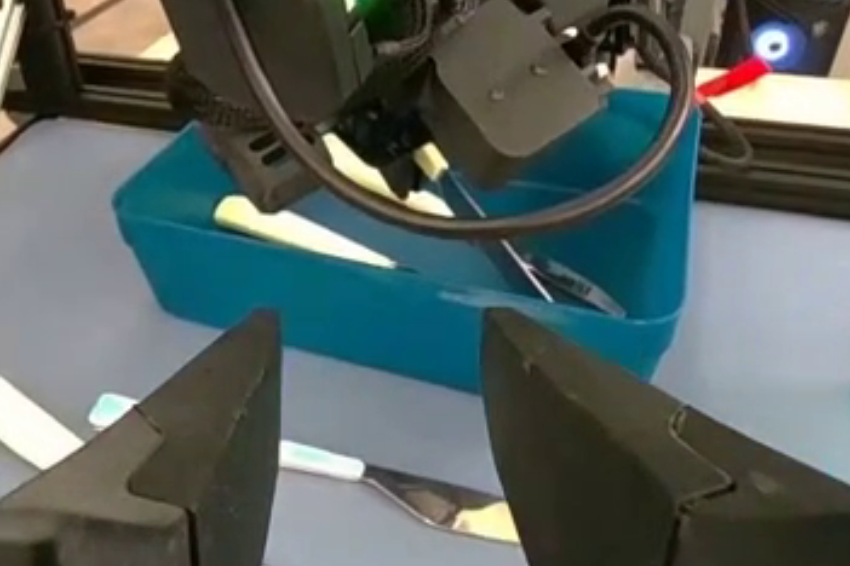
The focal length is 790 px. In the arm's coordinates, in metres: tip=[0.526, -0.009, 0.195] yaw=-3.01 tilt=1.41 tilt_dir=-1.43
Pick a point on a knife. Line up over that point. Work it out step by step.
Knife: at (456, 509)
Spot straight below the gripper: below the image
Error right in the image ≈ 0.034 m
Error up in the image ≈ 0.120 m
Image right, in the arm's axes = (cos(yaw), sin(yaw)) = (cos(-3.01), sin(-3.01)) = (-0.991, -0.131)
Image up, in the arm's axes = (-sin(yaw), cos(yaw)) = (0.131, -0.991)
Move = error right · image right + error up · image up = 0.034 · (-0.991, -0.131) + 0.120 · (0.131, -0.991) = (-0.018, -0.123) m
Goal = tip + move = (0.526, -0.009) + (-0.018, -0.123) = (0.508, -0.132) m
Distance to move = √((-0.018)² + (-0.123)²) = 0.124 m
Lined up before the move (within 0.02 m)? 0.124 ≥ 0.02, so no
